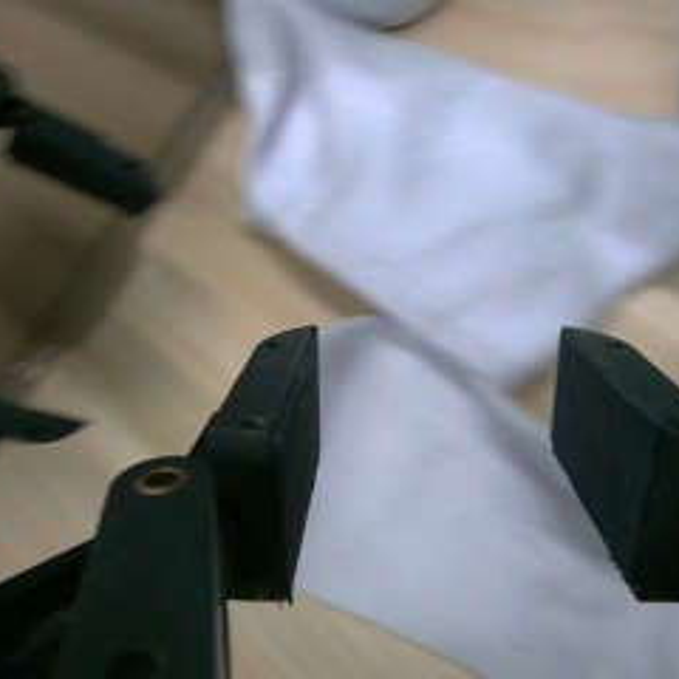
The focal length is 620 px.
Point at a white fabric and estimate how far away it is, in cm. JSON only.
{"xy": [485, 202], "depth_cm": 18.4}
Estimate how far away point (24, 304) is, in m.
0.227
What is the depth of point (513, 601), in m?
0.155
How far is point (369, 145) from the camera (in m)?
0.200
